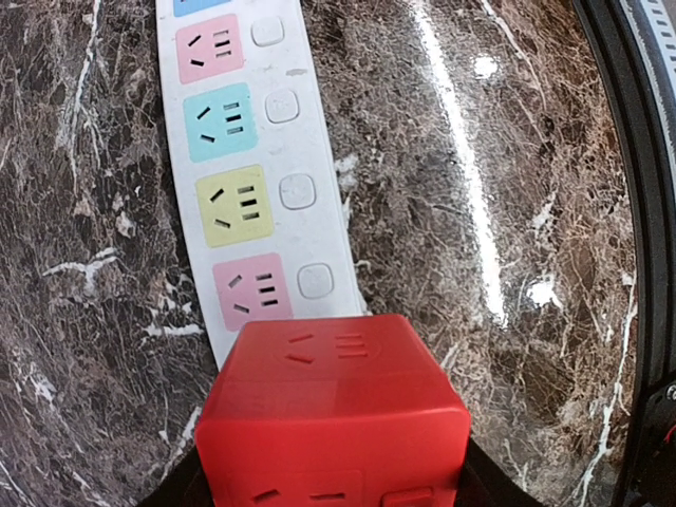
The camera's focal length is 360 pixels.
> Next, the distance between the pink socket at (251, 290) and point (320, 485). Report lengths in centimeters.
approximately 11.3 cm
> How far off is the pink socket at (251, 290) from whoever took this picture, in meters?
approximately 0.169 m
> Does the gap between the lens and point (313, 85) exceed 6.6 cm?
yes
